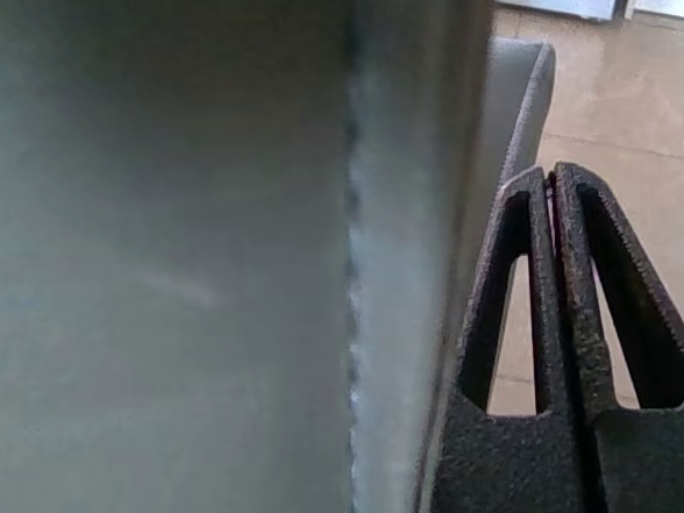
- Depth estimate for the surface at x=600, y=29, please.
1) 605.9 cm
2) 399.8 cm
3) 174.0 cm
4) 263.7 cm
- 3
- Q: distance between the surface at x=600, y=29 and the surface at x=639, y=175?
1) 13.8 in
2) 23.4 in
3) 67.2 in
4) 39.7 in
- 2
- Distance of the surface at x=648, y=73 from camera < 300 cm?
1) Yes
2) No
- 1
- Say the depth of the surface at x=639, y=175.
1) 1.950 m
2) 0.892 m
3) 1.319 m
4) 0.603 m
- 3
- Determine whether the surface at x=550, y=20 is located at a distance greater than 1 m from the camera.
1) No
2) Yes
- 2
